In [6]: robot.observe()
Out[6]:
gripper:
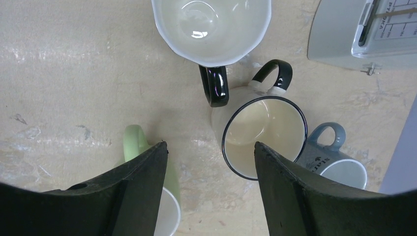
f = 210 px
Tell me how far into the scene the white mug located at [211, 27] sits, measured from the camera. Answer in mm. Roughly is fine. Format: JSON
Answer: {"estimate_mm": 248}
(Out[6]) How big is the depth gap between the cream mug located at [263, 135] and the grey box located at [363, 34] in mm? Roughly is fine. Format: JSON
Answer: {"estimate_mm": 81}
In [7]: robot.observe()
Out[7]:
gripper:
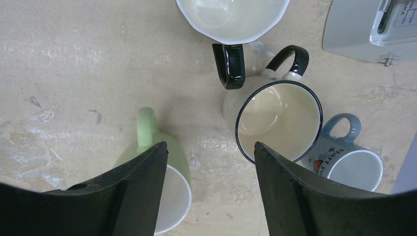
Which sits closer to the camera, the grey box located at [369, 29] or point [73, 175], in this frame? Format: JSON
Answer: {"estimate": "grey box located at [369, 29]"}
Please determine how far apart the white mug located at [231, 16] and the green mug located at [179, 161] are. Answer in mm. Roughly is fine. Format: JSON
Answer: {"estimate_mm": 175}
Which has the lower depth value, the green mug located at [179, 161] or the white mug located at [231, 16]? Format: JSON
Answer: {"estimate": "green mug"}
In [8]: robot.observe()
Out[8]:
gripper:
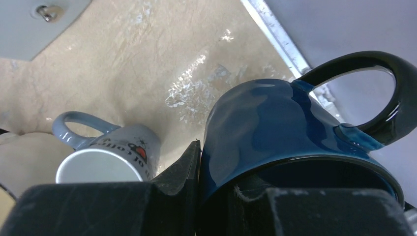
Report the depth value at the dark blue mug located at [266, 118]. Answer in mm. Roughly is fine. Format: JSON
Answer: {"estimate_mm": 98}
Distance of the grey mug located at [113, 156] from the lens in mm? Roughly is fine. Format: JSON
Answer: {"estimate_mm": 154}
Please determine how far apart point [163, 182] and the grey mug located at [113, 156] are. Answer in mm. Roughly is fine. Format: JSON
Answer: {"estimate_mm": 91}
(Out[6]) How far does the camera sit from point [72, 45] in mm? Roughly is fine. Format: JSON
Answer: {"estimate_mm": 231}
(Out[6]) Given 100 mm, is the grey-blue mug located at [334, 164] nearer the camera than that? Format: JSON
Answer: {"estimate": false}
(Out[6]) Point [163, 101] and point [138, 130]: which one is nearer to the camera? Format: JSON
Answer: {"estimate": "point [138, 130]"}
